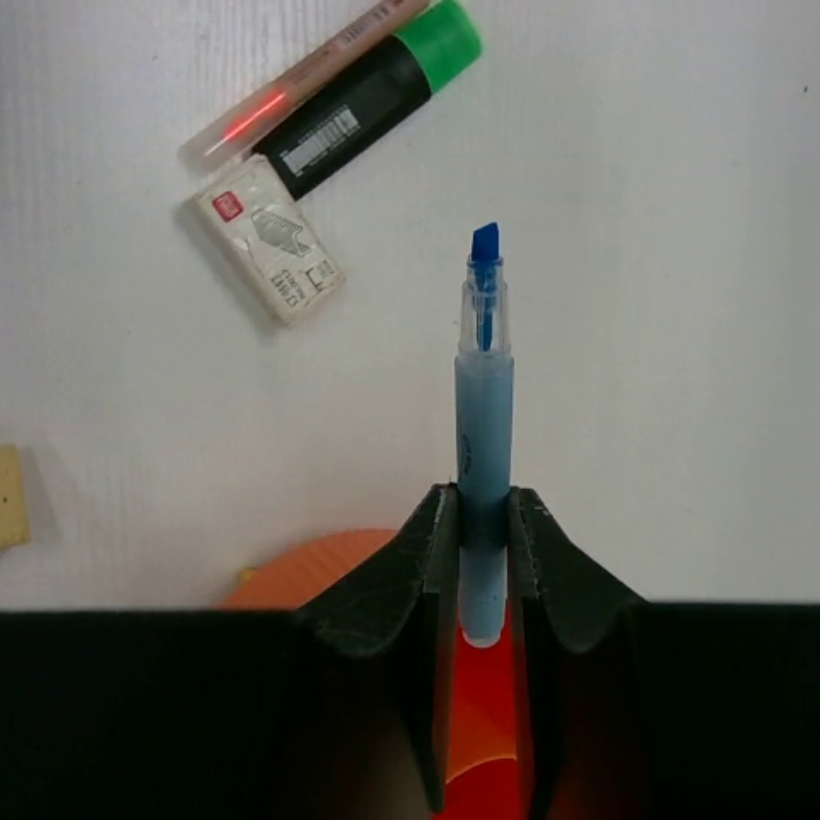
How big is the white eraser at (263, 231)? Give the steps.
Actual size ≈ 5.3 cm
Edges: (224, 176), (314, 303)
Size in pixels = √((314 − 224)² + (303 − 176)²) = 156 px
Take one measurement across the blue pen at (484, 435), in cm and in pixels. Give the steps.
Actual size ≈ 1.0 cm
Edges: (456, 435), (511, 435)
Size in pixels = 511 − 456 = 55 px
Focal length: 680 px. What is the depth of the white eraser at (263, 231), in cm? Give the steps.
Distance from the camera = focal length × actual size / size in pixels = 680 × 5.3 / 156 = 23.1 cm
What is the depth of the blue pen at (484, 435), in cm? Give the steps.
Distance from the camera = focal length × actual size / size in pixels = 680 × 1.0 / 55 = 12.4 cm
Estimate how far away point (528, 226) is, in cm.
32.0
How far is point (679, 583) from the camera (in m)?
0.434
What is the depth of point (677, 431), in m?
0.407
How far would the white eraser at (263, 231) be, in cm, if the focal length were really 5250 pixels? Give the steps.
Distance from the camera = focal length × actual size / size in pixels = 5250 × 5.3 / 156 = 178.4 cm
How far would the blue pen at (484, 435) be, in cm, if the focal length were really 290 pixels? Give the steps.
Distance from the camera = focal length × actual size / size in pixels = 290 × 1.0 / 55 = 5.3 cm
